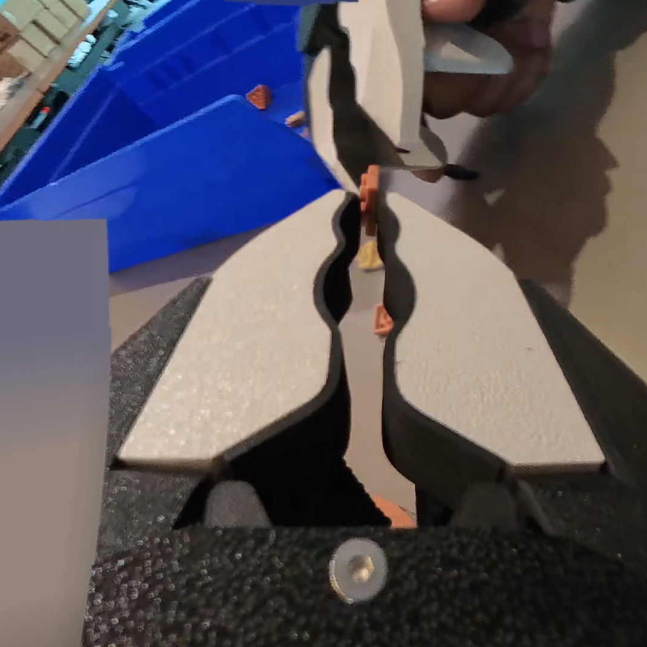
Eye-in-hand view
Question: Which one is less deep in the scene, pixel (230, 220) or pixel (349, 362)? Tell me briefly.
Answer: Pixel (349, 362), by the look of it.

Question: Given pixel (149, 53) and pixel (436, 492), return the one farther from the camera. Answer in a sentence.
Answer: Pixel (149, 53) is deeper.

Question: Quick one: depth of pixel (129, 215)? Answer in a sentence.
Answer: Pixel (129, 215) sits about 35.1 cm away.

